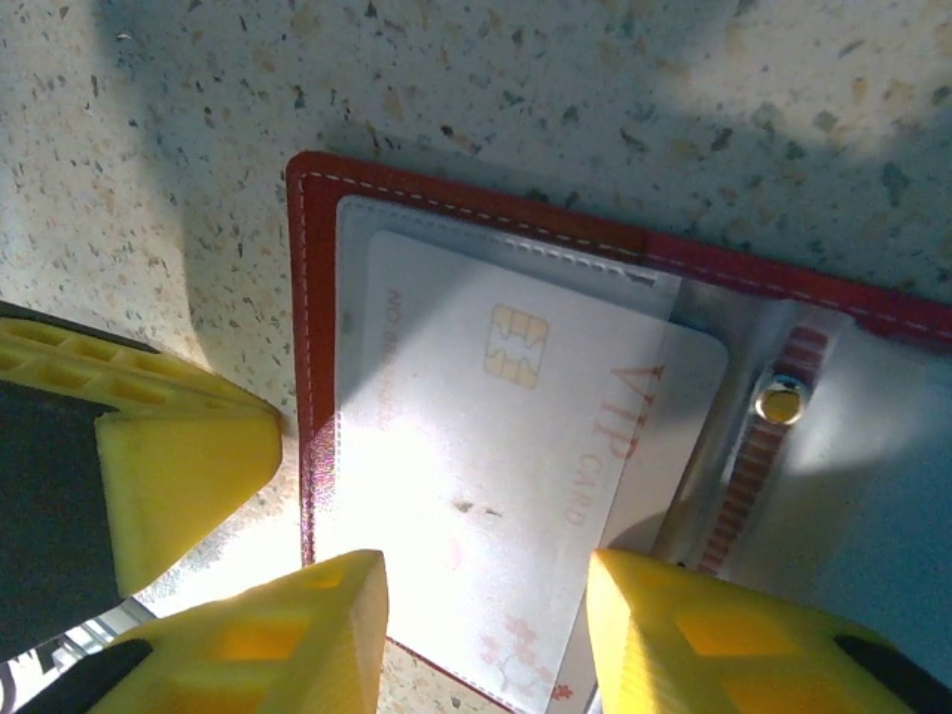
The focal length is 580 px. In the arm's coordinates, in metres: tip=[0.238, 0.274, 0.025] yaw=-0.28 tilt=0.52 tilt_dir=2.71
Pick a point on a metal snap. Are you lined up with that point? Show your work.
Metal snap: pixel (774, 399)
Where the gripper would land: (511, 548)
Gap right in the picture ≈ 0.036 m
Gap up in the picture ≈ 0.035 m
Picture right, in the arm's axes = (cos(yaw), sin(yaw)) = (cos(-0.28), sin(-0.28)) = (0.961, -0.276)
Picture up, in the arm's axes = (-sin(yaw), cos(yaw)) = (0.276, 0.961)
Move = gap right × picture right + gap up × picture up = 0.036 × (0.961, -0.276) + 0.035 × (0.276, 0.961) = (0.044, 0.024) m
New position = tip + move = (0.238, 0.274) + (0.044, 0.024) = (0.282, 0.298) m
Length of the move = √(0.044² + 0.024²) = 0.050 m
Lined up (within 0.02 m)? 0.050 ≥ 0.02, so no
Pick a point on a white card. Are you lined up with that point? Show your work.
White card: pixel (506, 493)
Where the gripper would land: (511, 548)
Gap right in the picture ≈ 0.000 m
Gap up in the picture ≈ 0.011 m
Picture right, in the arm's axes = (cos(yaw), sin(yaw)) = (cos(-0.28), sin(-0.28)) = (0.961, -0.276)
Picture up, in the arm's axes = (-sin(yaw), cos(yaw)) = (0.276, 0.961)
Move = gap right × picture right + gap up × picture up = 0.000 × (0.961, -0.276) + 0.011 × (0.276, 0.961) = (0.003, 0.011) m
New position = tip + move = (0.238, 0.274) + (0.003, 0.011) = (0.241, 0.285) m
Length of the move = √(0.003² + 0.011²) = 0.011 m
Lined up (within 0.02 m)? 0.011 < 0.02, so yes
